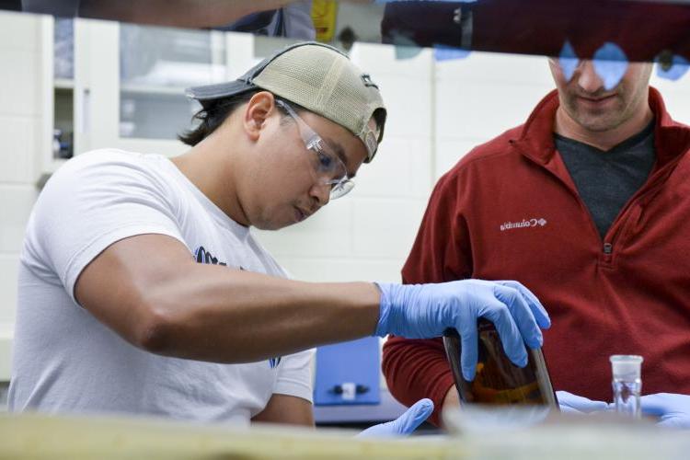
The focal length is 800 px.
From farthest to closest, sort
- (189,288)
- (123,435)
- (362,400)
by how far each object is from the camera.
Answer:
(362,400) > (189,288) > (123,435)

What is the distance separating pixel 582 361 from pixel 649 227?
1.01 feet

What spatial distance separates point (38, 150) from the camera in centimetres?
320

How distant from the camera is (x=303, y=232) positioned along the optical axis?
3.46 meters

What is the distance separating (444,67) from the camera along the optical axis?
3625 mm

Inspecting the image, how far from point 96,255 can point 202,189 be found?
1.55 ft

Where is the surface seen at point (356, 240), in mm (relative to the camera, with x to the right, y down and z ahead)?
(50, 46, 3510)

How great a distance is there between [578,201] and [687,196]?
22 centimetres

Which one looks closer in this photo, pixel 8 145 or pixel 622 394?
pixel 622 394

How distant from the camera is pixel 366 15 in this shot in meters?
0.76

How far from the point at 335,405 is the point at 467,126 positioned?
57.5 inches

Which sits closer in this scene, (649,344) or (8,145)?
(649,344)

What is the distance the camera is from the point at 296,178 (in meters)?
1.48

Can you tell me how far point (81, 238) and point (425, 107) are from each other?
2.69 meters

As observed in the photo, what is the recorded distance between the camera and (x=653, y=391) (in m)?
1.56

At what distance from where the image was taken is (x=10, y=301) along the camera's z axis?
3145 mm

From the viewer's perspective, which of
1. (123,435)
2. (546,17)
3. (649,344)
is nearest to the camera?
(123,435)

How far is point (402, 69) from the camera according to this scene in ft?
11.8

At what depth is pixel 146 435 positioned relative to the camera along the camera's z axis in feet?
1.49

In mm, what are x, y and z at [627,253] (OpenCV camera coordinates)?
(568, 47, 1605)

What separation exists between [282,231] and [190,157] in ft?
6.22

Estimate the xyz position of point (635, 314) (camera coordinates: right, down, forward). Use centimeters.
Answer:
(58, 17, 161)
